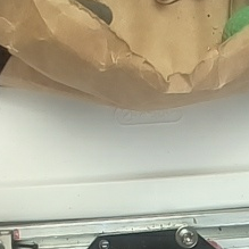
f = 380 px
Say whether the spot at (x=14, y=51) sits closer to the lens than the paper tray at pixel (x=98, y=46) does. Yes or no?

No.

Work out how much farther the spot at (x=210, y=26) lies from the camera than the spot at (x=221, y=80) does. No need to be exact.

Approx. 13 centimeters.

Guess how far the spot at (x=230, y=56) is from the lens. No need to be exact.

Approx. 16 centimeters.

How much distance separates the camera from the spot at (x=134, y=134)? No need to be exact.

Approx. 29 centimeters.

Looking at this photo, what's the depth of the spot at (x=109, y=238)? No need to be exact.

Approx. 28 centimeters.

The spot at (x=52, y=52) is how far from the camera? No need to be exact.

Approx. 17 centimeters.

